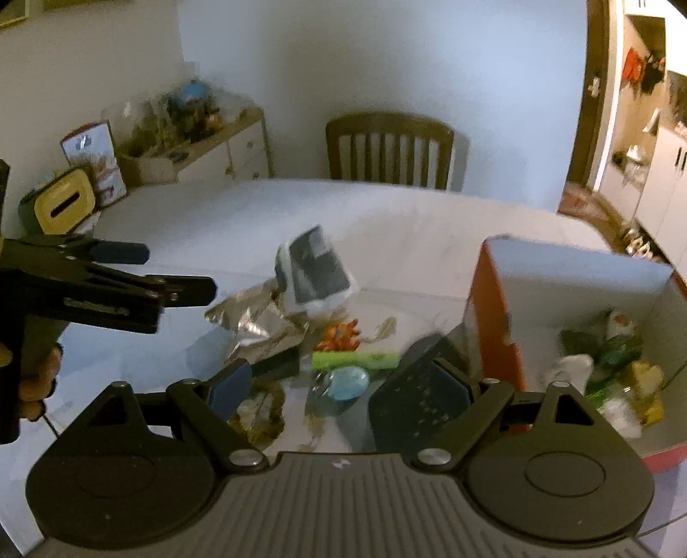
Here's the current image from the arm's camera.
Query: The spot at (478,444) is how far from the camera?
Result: 6.1 cm
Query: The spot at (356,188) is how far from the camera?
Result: 59.7 cm
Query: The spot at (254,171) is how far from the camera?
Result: 118.8 cm
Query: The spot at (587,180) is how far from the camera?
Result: 226.6 cm
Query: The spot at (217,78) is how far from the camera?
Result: 107.4 cm
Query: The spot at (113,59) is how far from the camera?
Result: 65.9 cm
